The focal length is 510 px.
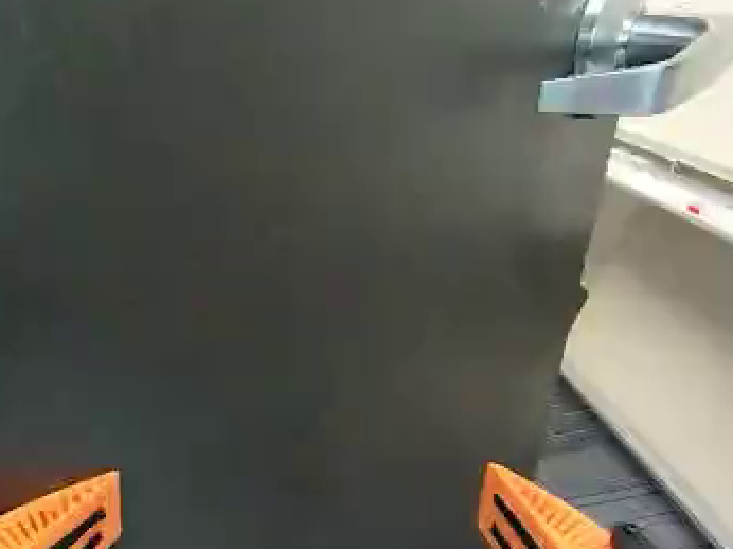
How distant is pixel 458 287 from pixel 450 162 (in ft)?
0.278

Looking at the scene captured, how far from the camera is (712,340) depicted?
116.1cm

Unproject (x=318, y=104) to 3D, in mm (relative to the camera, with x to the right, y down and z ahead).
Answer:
(-20, -64, 206)

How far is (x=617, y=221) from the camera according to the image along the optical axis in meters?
1.645

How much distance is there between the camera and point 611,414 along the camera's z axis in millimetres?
1351

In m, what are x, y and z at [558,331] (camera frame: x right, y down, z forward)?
(0.186, 0.060, 0.538)

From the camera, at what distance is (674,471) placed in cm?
120.7

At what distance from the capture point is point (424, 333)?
327 millimetres

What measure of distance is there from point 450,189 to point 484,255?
0.074m

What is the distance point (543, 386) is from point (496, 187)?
301mm

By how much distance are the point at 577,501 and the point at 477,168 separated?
3.853ft

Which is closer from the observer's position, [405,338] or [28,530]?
[28,530]

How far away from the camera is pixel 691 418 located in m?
1.190

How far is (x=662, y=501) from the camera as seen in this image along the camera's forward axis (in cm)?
122.5

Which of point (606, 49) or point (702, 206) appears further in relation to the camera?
point (702, 206)

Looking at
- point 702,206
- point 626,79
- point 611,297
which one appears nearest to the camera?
point 626,79

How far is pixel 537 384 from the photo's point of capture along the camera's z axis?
0.543m

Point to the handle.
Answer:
[640, 56]
